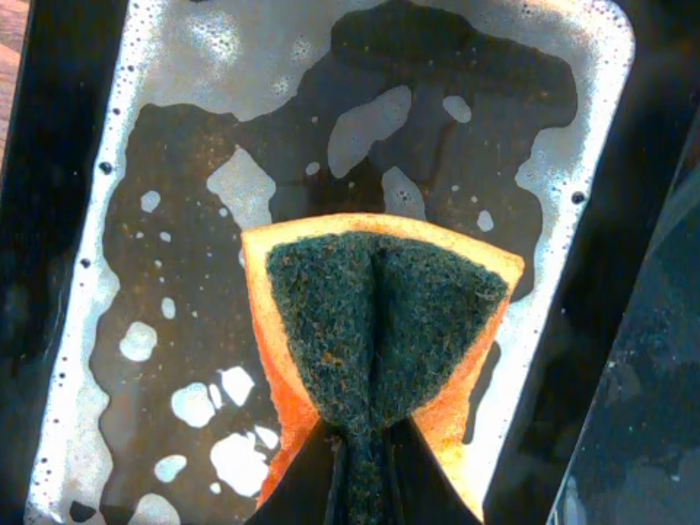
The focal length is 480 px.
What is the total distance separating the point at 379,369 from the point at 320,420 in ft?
0.04

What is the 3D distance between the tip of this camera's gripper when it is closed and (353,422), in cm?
1.5

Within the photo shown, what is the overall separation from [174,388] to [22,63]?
116 millimetres

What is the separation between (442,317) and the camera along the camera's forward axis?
8.9 centimetres

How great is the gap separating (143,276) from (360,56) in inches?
4.37

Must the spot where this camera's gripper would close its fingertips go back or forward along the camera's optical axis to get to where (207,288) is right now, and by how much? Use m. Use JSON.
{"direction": "forward", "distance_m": 0.081}

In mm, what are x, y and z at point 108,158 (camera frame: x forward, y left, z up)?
(168, 85, 37)

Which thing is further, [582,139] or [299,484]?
[582,139]

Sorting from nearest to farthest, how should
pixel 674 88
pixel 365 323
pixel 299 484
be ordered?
pixel 299 484
pixel 365 323
pixel 674 88

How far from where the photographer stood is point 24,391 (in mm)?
167

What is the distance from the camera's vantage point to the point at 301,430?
91 mm

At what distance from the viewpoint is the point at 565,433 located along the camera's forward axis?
15.5 centimetres

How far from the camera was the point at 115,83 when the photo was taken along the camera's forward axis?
0.16 metres

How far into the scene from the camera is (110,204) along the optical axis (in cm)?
17.1

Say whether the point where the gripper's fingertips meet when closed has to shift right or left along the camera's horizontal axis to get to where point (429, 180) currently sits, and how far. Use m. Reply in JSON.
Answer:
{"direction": "right", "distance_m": 0.027}

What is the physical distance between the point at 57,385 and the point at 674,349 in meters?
0.24

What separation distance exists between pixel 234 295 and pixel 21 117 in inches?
3.29

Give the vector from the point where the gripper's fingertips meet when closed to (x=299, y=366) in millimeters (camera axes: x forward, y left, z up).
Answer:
(-9, 11, 15)

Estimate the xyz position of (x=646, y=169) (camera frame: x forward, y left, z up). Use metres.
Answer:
(0.149, -0.096, 0.030)

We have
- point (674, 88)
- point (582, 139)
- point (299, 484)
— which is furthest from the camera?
point (582, 139)

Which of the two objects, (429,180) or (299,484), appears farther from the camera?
(429,180)

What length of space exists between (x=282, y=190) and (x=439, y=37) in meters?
0.08

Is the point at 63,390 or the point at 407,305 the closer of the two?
the point at 407,305

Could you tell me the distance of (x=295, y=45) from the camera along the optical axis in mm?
164

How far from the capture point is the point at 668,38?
14.9 cm

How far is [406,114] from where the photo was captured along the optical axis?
0.17m

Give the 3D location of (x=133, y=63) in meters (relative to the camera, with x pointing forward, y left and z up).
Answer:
(0.164, 0.074, 0.068)
